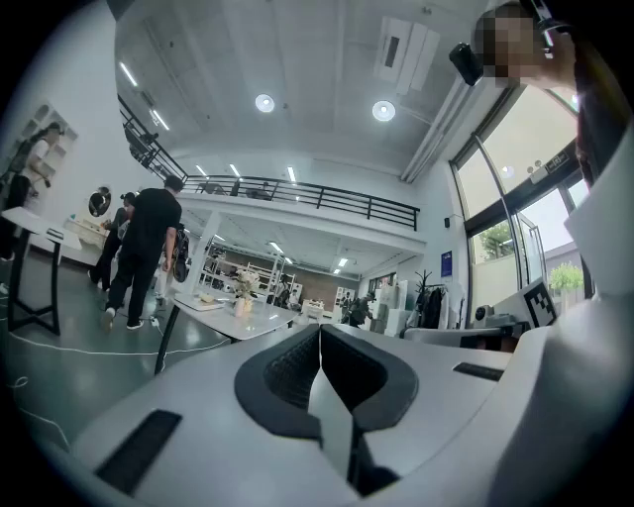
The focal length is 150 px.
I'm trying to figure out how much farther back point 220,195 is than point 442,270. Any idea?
~1.11 m.
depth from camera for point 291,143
~3.75 m.
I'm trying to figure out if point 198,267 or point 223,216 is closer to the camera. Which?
Point 198,267.
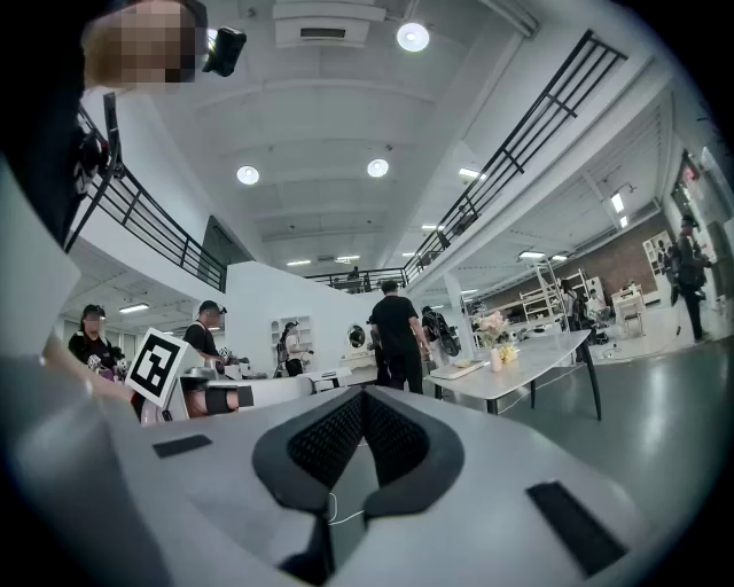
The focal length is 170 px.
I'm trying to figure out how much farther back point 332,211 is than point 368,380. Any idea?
~1.55 m.
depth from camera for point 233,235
~4.22 m.
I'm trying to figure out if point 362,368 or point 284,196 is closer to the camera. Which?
Point 362,368.
